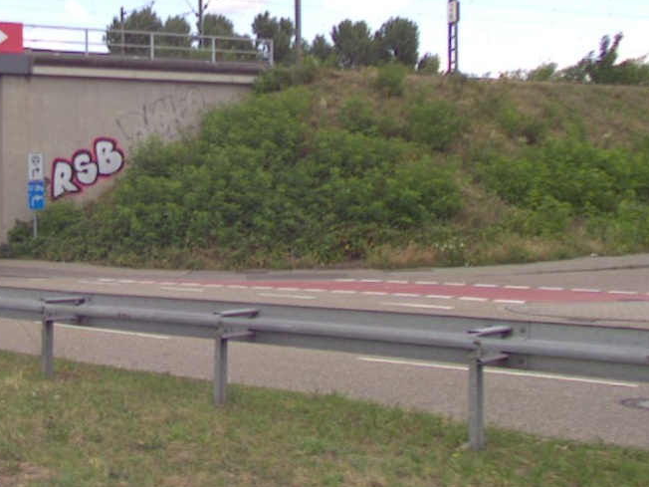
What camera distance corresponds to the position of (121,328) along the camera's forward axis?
864cm

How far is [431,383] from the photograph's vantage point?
10216 mm

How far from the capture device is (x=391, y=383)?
10.3m

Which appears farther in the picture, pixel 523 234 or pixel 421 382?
pixel 523 234

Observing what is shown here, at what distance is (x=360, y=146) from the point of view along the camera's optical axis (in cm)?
3133

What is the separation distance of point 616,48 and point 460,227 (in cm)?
3836

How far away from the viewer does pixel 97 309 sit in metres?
8.80

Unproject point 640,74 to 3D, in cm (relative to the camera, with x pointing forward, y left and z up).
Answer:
(6524, -1842, 996)

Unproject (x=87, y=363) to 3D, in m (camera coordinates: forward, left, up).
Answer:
(11.19, 2.71, -1.35)

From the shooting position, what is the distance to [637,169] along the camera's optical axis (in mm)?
37171

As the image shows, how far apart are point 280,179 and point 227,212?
253cm

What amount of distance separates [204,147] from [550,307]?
15790 mm

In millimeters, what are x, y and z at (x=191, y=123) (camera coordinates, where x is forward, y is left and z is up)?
(36221, 4825, 4248)

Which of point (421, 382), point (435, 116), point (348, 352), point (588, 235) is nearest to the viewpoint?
point (348, 352)

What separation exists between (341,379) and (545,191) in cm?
2380

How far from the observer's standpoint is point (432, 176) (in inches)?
1188

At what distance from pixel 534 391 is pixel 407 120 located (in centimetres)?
2585

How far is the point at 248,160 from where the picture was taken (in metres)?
30.8

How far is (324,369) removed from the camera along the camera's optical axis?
11.2 meters

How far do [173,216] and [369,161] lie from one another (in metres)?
6.57

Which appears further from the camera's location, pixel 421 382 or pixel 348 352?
pixel 421 382

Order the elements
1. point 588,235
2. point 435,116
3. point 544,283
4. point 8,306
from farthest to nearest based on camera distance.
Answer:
1. point 435,116
2. point 588,235
3. point 544,283
4. point 8,306

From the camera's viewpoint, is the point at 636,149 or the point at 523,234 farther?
the point at 636,149
